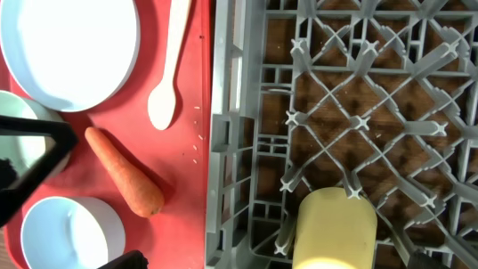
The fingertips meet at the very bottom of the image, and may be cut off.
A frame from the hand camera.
Input: how much further does the gripper need to advance to be level with the yellow cup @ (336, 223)
A rough figure will do.
Output: Ignoring sideways offset, the yellow cup is ahead of the fingertips along the gripper's pointing direction by 112 mm.
Input: Is the gripper pointing at the yellow cup tightly enough, meaning within 40 mm?
Output: No
Input: The gripper tips — how far from the carrot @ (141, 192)? A rough figure will do.
Output: From the end effector fingertips to the carrot it is 272 mm.
